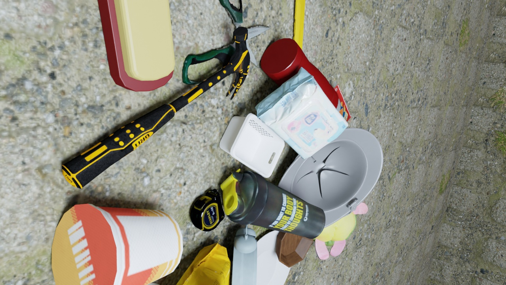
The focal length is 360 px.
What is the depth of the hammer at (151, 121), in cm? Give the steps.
Edge pixels: (75, 187), (248, 52)
True span across the line of sight ≈ 30.8 cm
Apparent span = sqrt((248 - 75)^2 + (187 - 52)^2) = 219 px
Distance = focal length * true span / apparent span = 360 * 30.8 / 219 = 50.6 cm
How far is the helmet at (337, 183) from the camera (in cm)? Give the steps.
Edge pixels: (368, 132), (307, 202)
True span across the line of sight ≈ 21.1 cm
Apparent span = sqrt((368 - 307)^2 + (202 - 132)^2) = 93 px
Distance = focal length * true span / apparent span = 360 * 21.1 / 93 = 81.7 cm
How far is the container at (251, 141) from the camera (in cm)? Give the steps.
Edge pixels: (227, 125), (278, 159)
True span across the line of sight ≈ 11.2 cm
Apparent span = sqrt((278 - 227)^2 + (159 - 125)^2) = 61 px
Distance = focal length * true span / apparent span = 360 * 11.2 / 61 = 66.1 cm
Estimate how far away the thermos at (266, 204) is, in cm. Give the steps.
Edge pixels: (221, 183), (317, 236)
True span across the line of sight ≈ 20.5 cm
Apparent span = sqrt((317 - 221)^2 + (236 - 183)^2) = 110 px
Distance = focal length * true span / apparent span = 360 * 20.5 / 110 = 67.1 cm
